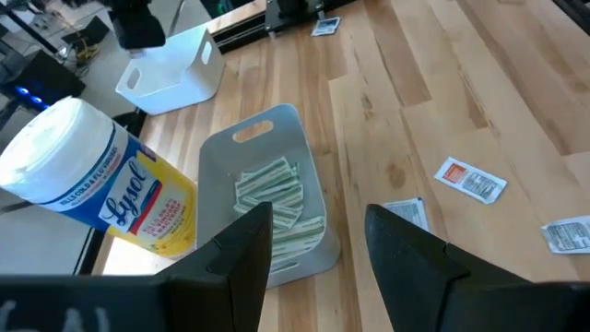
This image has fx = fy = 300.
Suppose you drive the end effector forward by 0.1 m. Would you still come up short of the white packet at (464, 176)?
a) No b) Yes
b
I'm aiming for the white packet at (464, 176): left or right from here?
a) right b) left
a
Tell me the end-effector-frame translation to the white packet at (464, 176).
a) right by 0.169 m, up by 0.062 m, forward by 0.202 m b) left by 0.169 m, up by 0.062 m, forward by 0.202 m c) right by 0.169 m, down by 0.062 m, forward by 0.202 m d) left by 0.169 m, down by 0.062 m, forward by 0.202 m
c
